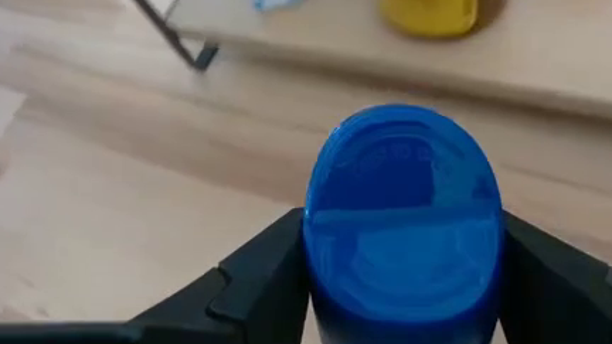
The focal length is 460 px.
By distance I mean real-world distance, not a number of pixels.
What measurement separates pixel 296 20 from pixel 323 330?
0.21m

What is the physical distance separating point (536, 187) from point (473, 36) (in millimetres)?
85

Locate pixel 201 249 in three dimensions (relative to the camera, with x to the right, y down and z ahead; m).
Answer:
(-0.058, 0.044, 0.271)

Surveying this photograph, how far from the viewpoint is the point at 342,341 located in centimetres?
9.1

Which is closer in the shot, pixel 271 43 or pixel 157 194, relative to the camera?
pixel 271 43

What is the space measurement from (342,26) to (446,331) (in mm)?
203

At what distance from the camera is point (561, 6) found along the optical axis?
0.22 metres

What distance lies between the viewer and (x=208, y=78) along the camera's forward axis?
0.32 m

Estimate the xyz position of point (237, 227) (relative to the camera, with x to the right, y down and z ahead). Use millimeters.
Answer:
(-38, 31, 270)

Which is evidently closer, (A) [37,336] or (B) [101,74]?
(A) [37,336]

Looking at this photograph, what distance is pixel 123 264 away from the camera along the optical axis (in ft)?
0.93

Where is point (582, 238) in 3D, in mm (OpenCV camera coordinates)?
(135, 33, 211)

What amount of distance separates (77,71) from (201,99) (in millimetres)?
117

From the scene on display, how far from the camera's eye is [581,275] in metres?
0.07

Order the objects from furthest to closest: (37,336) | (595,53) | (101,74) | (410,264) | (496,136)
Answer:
1. (101,74)
2. (496,136)
3. (595,53)
4. (410,264)
5. (37,336)

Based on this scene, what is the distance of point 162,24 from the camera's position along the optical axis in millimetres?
289

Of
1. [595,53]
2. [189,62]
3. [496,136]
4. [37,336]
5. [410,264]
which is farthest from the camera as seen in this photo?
[189,62]

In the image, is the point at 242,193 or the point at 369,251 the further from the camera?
the point at 242,193

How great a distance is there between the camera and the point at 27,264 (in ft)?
0.99

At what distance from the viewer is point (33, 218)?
1.037 feet

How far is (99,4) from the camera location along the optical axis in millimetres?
394

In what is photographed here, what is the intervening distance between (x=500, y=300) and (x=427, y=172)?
0.03 metres

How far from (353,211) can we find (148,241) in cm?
22.0
